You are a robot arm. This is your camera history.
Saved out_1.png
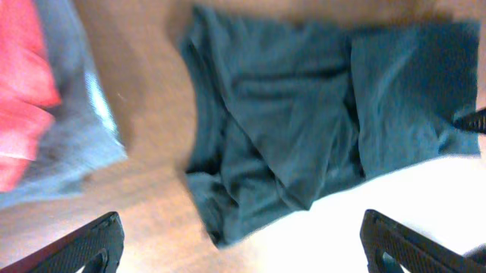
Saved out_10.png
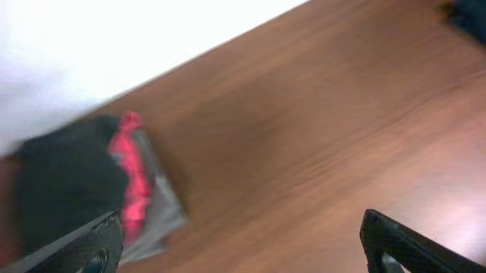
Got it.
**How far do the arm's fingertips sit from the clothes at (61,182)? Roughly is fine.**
423 millimeters

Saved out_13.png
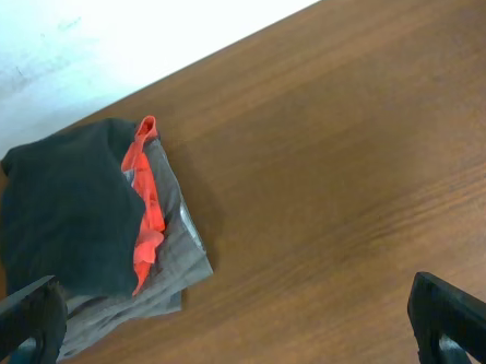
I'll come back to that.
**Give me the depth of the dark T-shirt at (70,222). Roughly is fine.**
423 millimeters

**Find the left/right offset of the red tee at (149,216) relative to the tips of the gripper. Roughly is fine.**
Left by 120 millimeters

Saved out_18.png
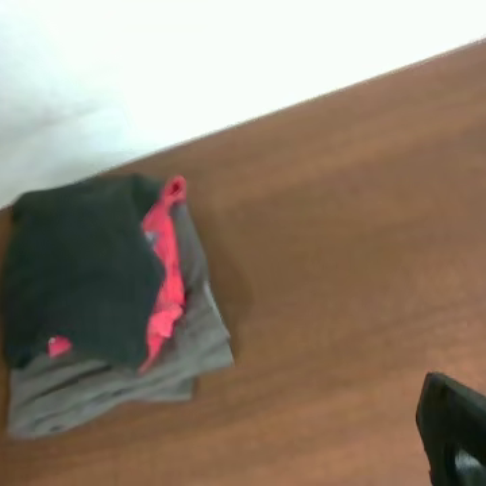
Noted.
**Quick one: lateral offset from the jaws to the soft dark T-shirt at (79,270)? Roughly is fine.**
Left by 139 millimeters

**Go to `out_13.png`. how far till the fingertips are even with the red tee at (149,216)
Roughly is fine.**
322 millimeters

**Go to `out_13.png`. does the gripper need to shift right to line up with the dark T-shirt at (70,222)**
Nope

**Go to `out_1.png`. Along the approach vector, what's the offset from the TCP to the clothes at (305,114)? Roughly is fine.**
231 millimeters

